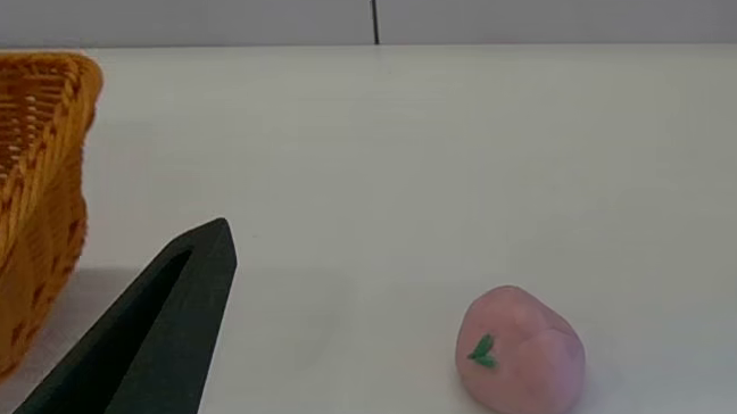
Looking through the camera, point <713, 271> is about 0.416 meters away.
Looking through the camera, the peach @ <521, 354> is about 0.322 meters away.
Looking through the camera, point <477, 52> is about 0.708 meters away.
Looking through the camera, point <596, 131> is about 0.566 meters away.
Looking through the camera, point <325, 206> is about 0.512 meters away.
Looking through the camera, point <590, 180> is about 0.509 meters away.
